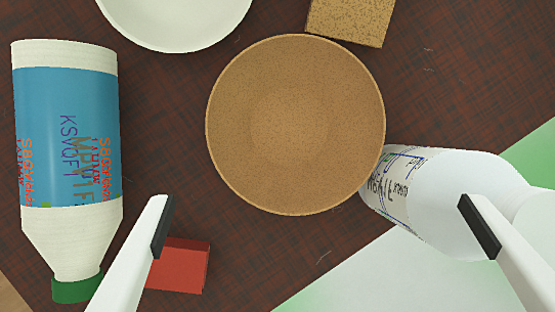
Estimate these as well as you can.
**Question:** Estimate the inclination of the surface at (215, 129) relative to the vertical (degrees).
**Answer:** 24

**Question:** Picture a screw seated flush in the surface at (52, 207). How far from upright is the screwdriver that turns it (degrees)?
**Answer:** 4

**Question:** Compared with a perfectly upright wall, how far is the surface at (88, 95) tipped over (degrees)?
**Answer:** 43

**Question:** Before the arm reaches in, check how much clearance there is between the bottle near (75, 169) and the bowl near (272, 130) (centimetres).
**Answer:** 6

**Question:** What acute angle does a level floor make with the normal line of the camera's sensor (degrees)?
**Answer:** 84

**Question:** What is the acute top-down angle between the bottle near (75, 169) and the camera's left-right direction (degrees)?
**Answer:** 90

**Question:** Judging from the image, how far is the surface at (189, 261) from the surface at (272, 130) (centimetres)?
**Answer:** 11

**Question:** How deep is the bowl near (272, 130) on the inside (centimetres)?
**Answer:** 4

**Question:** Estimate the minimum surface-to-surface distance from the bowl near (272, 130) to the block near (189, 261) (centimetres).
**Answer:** 5

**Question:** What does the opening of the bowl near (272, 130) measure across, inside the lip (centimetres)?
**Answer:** 11

